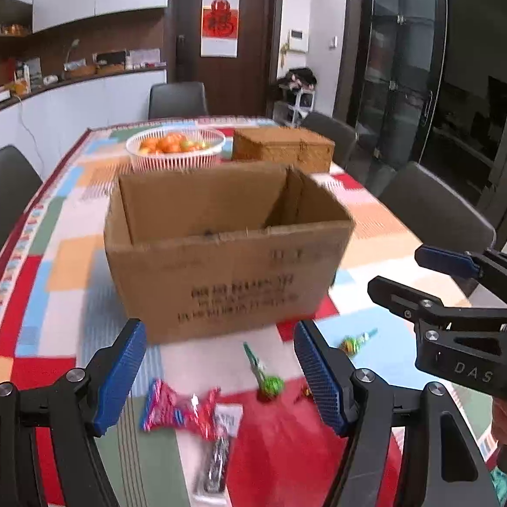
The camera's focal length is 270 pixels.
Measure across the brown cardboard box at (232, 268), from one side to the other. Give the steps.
Physical span ≈ 19.9 cm
Edge pixels: (221, 165), (240, 330)
Span in the image = sqrt((240 - 221)^2 + (330 - 165)^2) = 166 px
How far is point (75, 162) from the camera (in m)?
0.718
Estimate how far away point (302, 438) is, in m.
0.214
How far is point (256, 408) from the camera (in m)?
0.242
